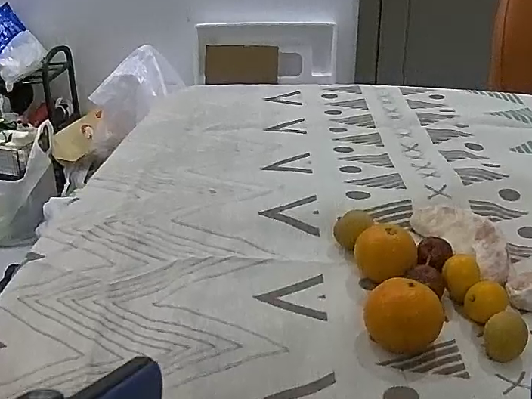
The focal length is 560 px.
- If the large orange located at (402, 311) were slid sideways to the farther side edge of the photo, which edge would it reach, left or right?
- Left.
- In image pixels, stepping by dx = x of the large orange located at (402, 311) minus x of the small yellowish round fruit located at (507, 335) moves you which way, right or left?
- Left.
